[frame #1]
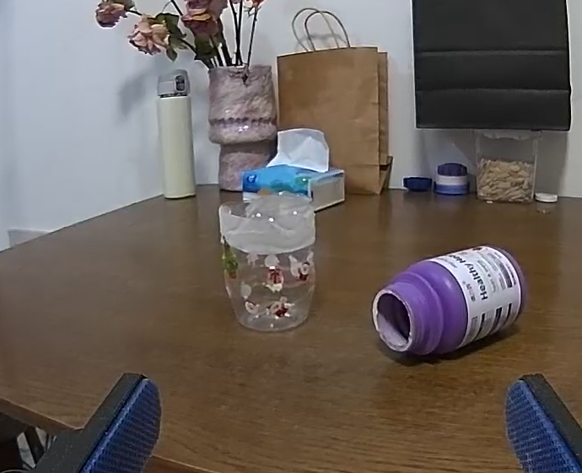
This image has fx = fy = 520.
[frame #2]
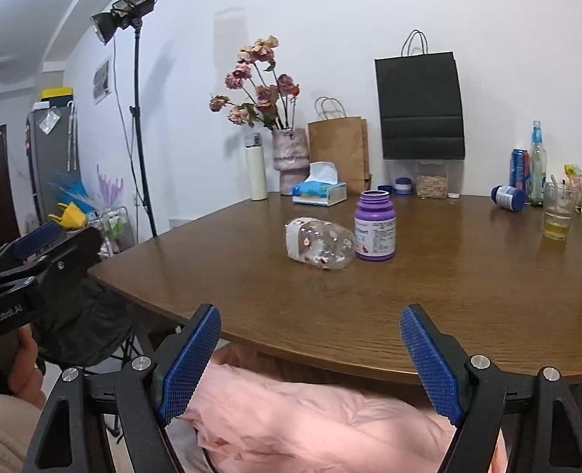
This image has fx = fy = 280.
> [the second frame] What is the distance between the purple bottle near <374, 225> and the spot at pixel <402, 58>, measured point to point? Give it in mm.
595 millimetres
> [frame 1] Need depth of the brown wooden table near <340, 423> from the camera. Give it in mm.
264 millimetres
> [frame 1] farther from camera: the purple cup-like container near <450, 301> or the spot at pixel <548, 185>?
the spot at pixel <548, 185>
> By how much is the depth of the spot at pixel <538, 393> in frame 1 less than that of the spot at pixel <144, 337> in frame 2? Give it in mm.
429 millimetres
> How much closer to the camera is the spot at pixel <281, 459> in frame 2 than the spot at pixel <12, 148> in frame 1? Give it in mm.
1176 millimetres
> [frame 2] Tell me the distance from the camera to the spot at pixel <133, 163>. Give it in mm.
1586 millimetres
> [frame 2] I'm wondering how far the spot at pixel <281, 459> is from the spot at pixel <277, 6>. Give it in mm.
1308 millimetres
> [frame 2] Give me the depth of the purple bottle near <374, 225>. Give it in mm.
379 millimetres
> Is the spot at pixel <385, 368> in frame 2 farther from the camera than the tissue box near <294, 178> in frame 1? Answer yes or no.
no
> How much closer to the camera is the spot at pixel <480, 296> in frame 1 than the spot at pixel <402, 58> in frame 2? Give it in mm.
326 millimetres
